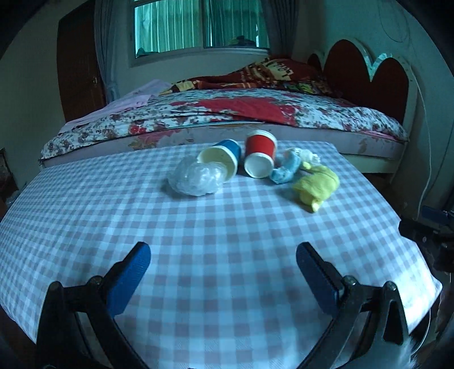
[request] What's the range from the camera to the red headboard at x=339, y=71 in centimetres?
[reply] 90.9 cm
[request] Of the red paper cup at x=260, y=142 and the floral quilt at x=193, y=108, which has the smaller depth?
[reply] the red paper cup
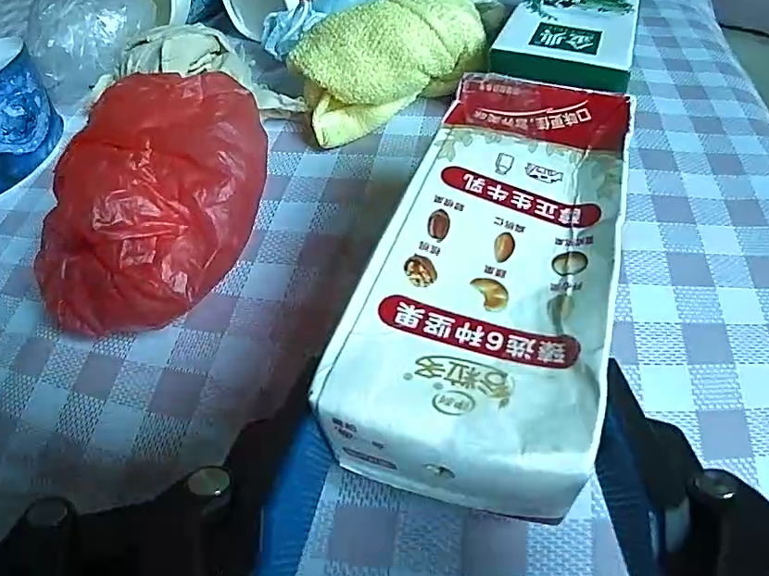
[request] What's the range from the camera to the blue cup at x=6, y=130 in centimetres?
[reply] 19.1 cm
